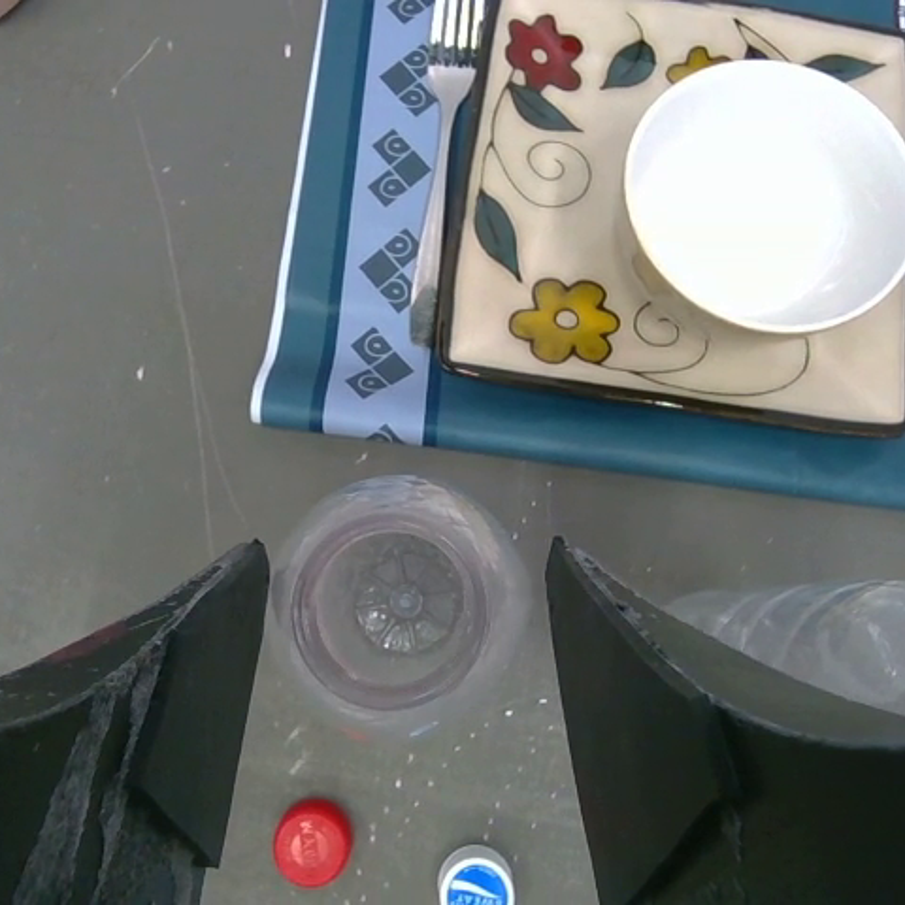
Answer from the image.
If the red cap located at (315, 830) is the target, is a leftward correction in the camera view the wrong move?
no

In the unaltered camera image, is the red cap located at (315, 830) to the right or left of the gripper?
left

